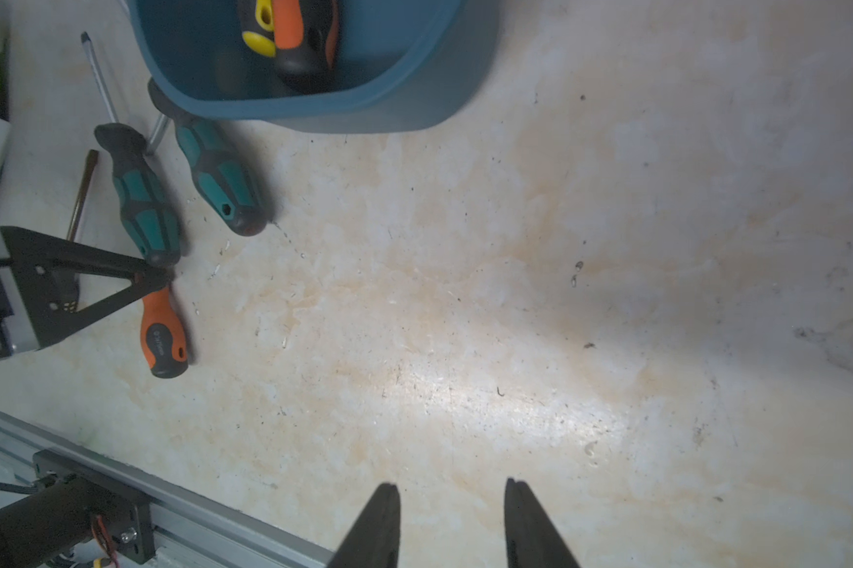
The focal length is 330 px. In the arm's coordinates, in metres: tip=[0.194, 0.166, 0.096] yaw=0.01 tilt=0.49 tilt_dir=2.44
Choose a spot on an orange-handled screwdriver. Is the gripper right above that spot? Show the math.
Orange-handled screwdriver: at (161, 326)
Going straight down, the gripper lands at: (516, 379)
Gap right in the image ≈ -0.256 m
Gap up in the image ≈ 0.010 m
Image right, in the arm's axes = (cos(yaw), sin(yaw)) = (cos(0.01), sin(0.01)) = (1.000, 0.010)
Image up, in the arm's axes = (-sin(yaw), cos(yaw)) = (-0.010, 1.000)
Move = gap right × image right + gap up × image up = -0.256 × (1.000, 0.010) + 0.010 × (-0.010, 1.000) = (-0.256, 0.007) m
Target = tip + move = (0.194, 0.166) + (-0.256, 0.007) = (-0.062, 0.173) m
Length of the move = √((-0.256)² + 0.007²) = 0.256 m
Lined up (within 0.02 m)? 0.256 ≥ 0.02, so no
